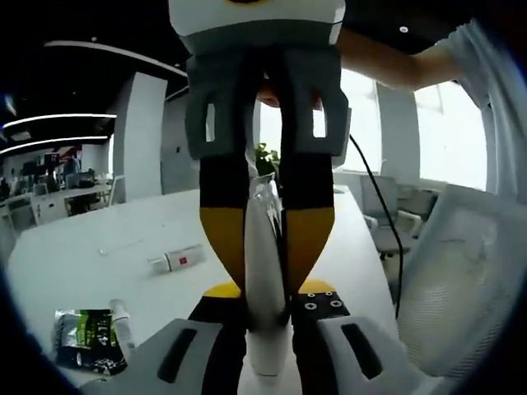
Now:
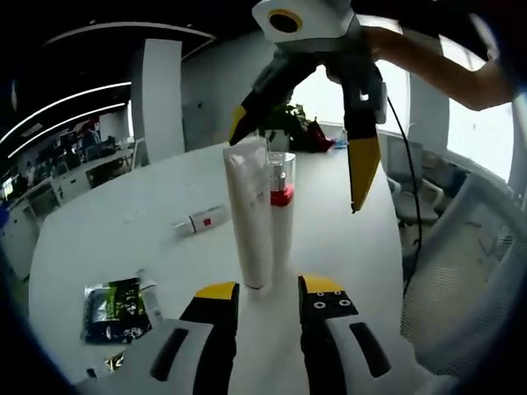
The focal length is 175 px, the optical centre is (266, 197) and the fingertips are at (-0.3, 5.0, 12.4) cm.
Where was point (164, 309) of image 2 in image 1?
[138, 342]
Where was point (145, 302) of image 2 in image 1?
[117, 334]
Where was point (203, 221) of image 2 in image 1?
[179, 260]
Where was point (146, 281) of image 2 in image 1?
[119, 311]
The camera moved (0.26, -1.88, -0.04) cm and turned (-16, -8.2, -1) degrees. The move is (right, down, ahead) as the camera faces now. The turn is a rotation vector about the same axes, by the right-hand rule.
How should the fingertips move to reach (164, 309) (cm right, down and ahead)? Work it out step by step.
Match in image 1: (138, 342)
Lens distortion: too large to triangulate
Depth ≈ 16.7 cm
Right of the camera ≈ -13.7 cm
Down from the camera ≈ 15.0 cm
From the fingertips = (right, down, depth) - fingertips = (-13.7, 15.0, 16.7) - (-0.3, 5.0, 12.4) = (-13.4, 10.0, 4.3) cm
Between the fingers? no
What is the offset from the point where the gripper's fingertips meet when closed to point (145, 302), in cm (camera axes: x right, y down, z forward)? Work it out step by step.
Match in image 1: (117, 334)
Lens distortion: too large to triangulate
Depth ≈ 14.6 cm
Right of the camera ≈ -15.0 cm
Down from the camera ≈ 12.9 cm
From the fingertips = (right, down, depth) - fingertips = (-15.0, 12.9, 14.6) - (-0.3, 5.0, 12.4) = (-14.7, 7.9, 2.2) cm
Between the fingers? no
